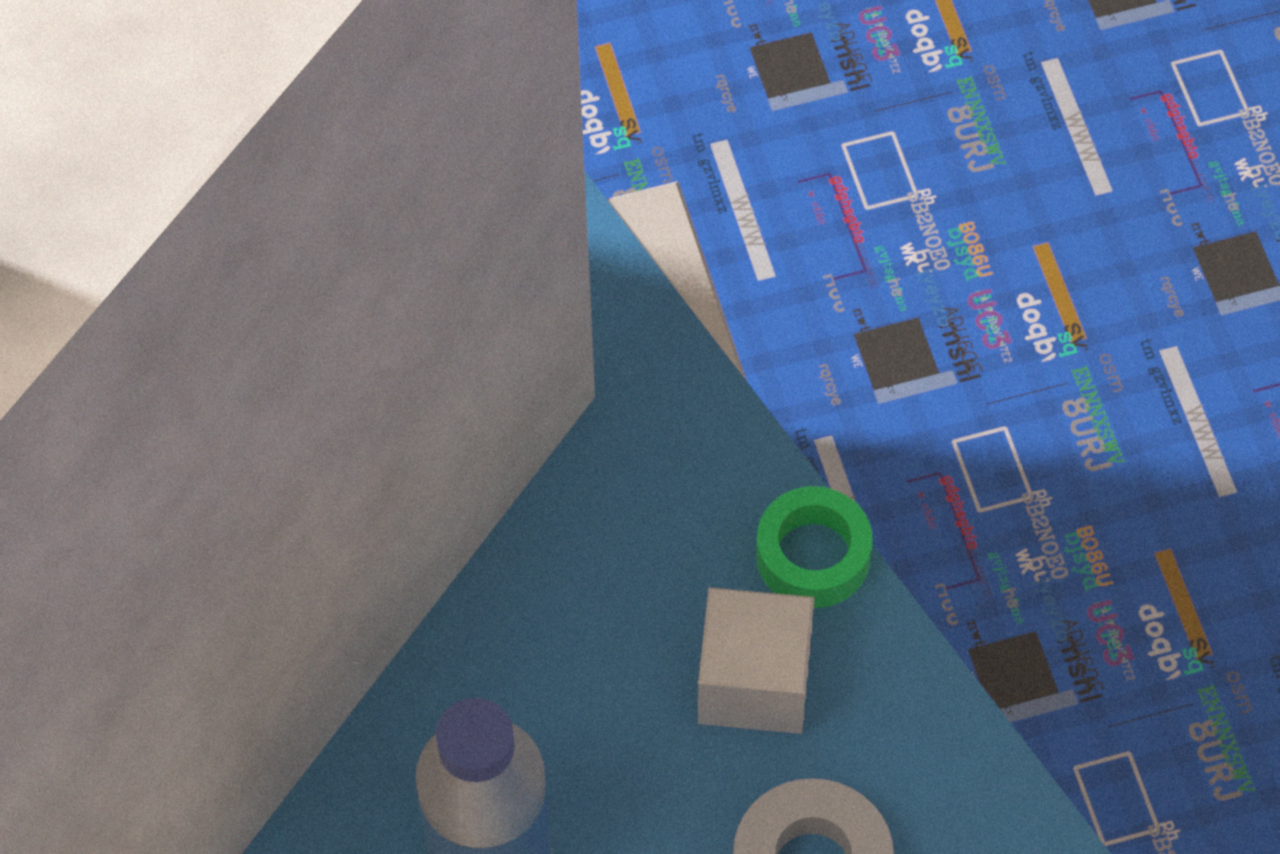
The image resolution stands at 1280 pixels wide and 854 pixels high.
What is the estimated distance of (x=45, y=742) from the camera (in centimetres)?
121.5

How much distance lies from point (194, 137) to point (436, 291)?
23.3cm

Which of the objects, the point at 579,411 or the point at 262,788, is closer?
the point at 262,788

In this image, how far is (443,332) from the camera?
1.351 meters

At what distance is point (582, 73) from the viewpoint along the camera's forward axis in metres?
2.587

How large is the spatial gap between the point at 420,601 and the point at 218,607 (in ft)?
0.703

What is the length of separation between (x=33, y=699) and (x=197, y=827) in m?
0.224

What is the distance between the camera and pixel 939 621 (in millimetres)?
2372

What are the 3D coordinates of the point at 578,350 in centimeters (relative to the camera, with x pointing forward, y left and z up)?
(151.0, 2.7, 3.3)

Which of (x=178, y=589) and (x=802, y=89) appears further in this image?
(x=802, y=89)

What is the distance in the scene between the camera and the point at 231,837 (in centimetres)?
144.1

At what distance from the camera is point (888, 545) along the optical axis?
7.872ft

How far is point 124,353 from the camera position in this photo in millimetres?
1107

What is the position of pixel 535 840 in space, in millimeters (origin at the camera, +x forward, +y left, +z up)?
(1399, 42, -167)

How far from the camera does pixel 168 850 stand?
4.534 feet

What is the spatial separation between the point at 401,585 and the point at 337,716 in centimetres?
6.5

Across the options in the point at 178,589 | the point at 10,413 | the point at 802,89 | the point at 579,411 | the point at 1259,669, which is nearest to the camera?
the point at 10,413
